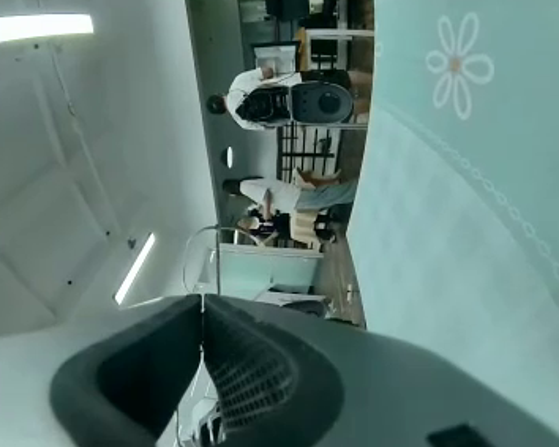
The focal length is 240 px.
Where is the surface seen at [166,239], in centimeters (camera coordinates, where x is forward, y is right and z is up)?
(459.2, -229.6, -38.7)

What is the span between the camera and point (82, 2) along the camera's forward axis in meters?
1.542

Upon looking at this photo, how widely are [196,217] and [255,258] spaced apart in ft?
4.487

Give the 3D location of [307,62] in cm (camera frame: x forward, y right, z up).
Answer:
(186.2, 31.9, 137.9)

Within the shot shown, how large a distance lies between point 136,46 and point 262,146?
4143 millimetres

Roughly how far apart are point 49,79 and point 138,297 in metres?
3.762

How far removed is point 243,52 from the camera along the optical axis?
5.368 m

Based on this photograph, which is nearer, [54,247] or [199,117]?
[54,247]

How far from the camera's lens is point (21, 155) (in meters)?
1.493

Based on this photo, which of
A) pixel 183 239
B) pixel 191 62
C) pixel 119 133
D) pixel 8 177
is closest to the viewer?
pixel 8 177

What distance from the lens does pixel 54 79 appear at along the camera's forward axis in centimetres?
164.7

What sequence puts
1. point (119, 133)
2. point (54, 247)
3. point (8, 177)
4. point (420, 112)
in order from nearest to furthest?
1. point (420, 112)
2. point (8, 177)
3. point (54, 247)
4. point (119, 133)

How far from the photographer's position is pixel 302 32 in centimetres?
169.6

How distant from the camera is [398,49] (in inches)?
16.96

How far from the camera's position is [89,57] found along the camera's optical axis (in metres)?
2.058

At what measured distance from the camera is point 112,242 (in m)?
3.360

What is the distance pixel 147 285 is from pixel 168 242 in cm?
101.3

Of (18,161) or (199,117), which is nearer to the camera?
(18,161)

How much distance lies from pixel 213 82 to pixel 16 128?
500.5 cm

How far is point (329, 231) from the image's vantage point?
3698 millimetres

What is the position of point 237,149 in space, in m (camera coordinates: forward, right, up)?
(6.147, -1.067, 1.986)

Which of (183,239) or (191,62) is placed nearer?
(191,62)

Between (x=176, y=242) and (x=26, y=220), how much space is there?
118.95 inches
